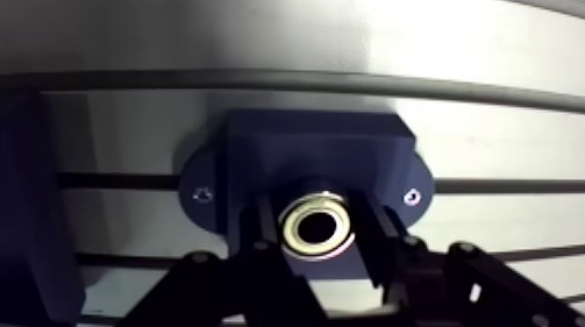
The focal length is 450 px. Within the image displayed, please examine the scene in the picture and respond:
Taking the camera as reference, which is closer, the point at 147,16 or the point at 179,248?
the point at 147,16

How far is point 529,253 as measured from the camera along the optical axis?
0.26 metres

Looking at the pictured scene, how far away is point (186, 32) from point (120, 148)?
62 millimetres

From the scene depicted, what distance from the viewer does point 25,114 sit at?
0.16 meters

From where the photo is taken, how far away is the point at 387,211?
0.17 meters

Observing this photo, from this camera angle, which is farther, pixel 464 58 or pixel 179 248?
pixel 179 248

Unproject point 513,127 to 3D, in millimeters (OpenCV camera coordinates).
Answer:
(112, -18, 206)

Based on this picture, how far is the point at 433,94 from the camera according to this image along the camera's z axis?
0.20m

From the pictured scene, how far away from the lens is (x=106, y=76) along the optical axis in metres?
0.18

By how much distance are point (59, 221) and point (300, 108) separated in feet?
0.41

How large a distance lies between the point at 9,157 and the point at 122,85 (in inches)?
2.27

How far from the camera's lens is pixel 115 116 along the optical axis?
183 millimetres

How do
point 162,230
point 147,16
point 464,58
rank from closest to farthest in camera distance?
1. point 147,16
2. point 464,58
3. point 162,230

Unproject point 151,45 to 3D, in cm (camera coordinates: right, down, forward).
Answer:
(-5.6, -4.8, 17.0)

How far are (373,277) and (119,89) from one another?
0.13 m

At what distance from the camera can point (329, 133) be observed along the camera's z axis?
0.18m

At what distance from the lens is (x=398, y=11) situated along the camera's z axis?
174 millimetres

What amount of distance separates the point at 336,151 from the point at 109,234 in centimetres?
12.2

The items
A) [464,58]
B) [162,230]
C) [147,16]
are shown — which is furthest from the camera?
[162,230]

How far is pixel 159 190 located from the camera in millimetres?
203

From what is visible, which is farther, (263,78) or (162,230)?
(162,230)

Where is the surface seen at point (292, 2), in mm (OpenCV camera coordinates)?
(1, -63, 169)

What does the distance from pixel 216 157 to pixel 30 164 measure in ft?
0.27
